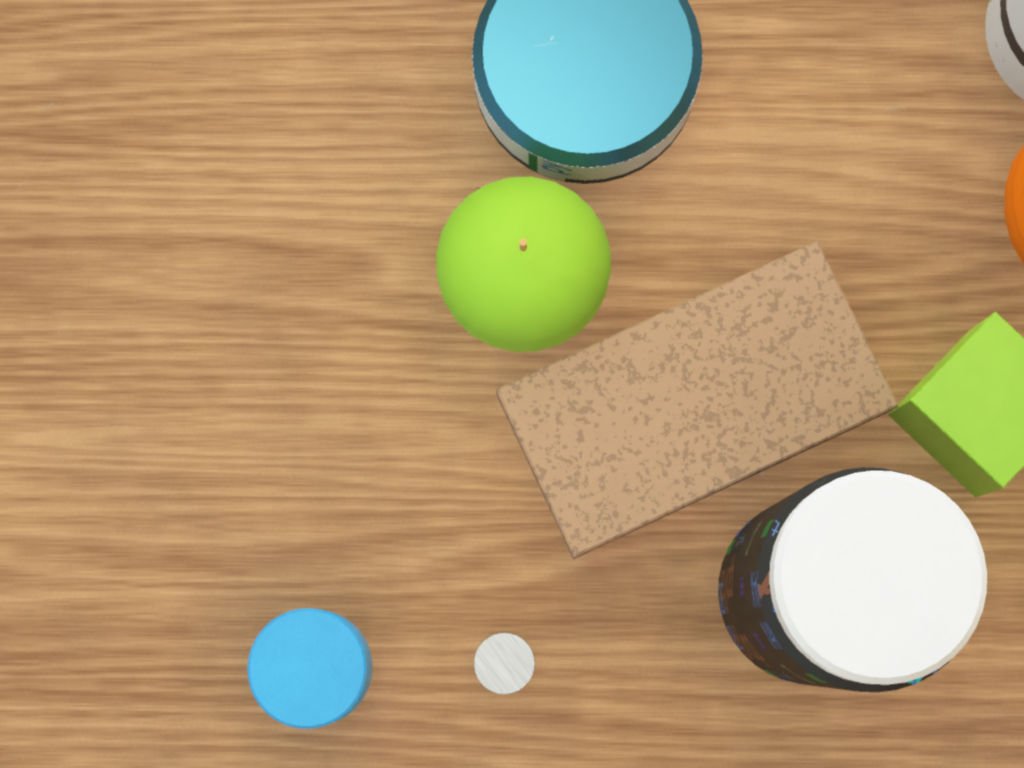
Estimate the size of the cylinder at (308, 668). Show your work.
Actual size ≈ 4.4 cm
Opposite edges: (248, 668), (372, 668)
Apparent size = 372 - 248 = 124 px
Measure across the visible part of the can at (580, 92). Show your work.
Actual size ≈ 8.1 cm
Opposite edges: (475, 92), (695, 92)
Apparent size = 695 - 475 = 220 px
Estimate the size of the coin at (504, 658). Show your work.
Actual size ≈ 2.2 cm
Opposite edges: (504, 633), (504, 693)
Apparent size = 693 - 633 = 60 px
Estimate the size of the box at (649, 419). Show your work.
Actual size ≈ 13.2 cm
Opposite edges: (533, 474), (858, 323)
Apparent size = √((858 - 533)² + (474 - 323)²) = 358 px
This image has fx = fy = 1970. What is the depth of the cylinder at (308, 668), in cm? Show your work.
Distance from the camera = focal length · actual size / apparent size = 1970 · 4.4 / 124 = 69.9 cm
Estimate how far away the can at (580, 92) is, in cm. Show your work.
Distance from the camera = focal length · actual size / apparent size = 1970 · 8.1 / 220 = 72.5 cm
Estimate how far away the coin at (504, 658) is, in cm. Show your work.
Distance from the camera = focal length · actual size / apparent size = 1970 · 2.2 / 60 = 72.2 cm
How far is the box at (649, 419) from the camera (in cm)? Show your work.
Distance from the camera = focal length · actual size / apparent size = 1970 · 13.2 / 358 = 72.6 cm
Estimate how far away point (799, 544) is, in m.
0.580
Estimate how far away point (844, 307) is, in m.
0.723
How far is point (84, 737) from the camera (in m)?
0.726
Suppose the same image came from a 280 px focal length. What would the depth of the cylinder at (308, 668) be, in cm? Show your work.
Distance from the camera = focal length · actual size / apparent size = 280 · 4.4 / 124 = 9.9 cm
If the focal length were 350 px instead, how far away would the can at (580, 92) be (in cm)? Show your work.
Distance from the camera = focal length · actual size / apparent size = 350 · 8.1 / 220 = 12.9 cm
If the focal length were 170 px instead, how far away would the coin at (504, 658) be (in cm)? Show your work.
Distance from the camera = focal length · actual size / apparent size = 170 · 2.2 / 60 = 6.2 cm
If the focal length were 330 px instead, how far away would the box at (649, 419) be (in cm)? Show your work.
Distance from the camera = focal length · actual size / apparent size = 330 · 13.2 / 358 = 12.2 cm
